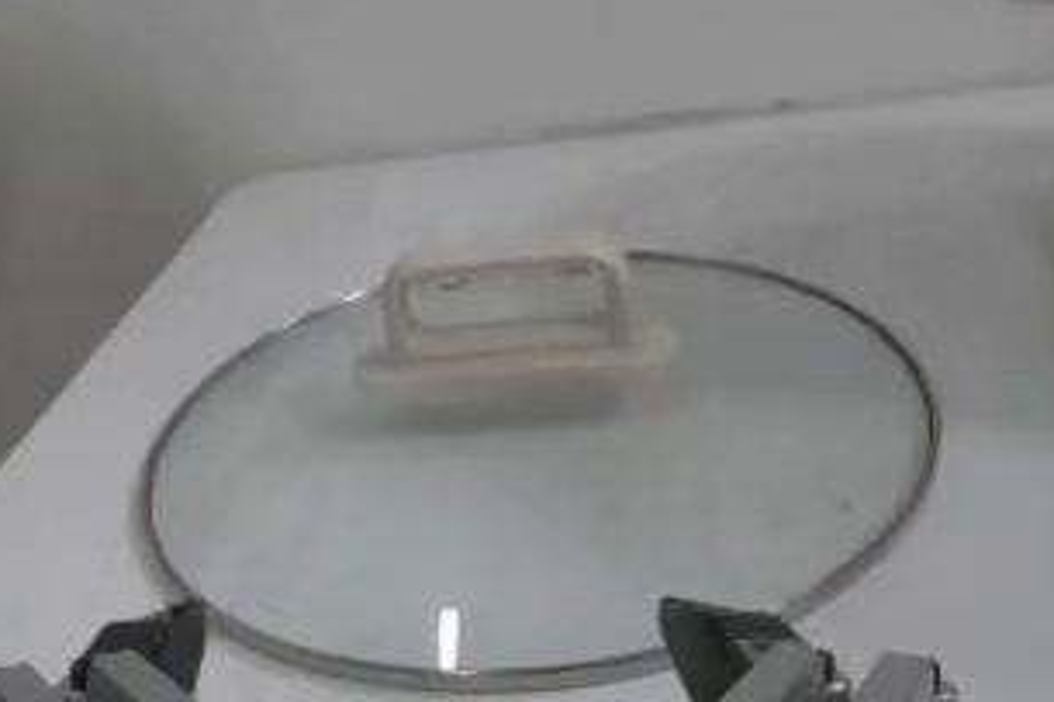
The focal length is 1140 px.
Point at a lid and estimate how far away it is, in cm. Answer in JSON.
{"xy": [554, 437], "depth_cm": 40.7}
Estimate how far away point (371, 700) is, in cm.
30.6
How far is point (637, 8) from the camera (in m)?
0.69
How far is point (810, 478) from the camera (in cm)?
35.7
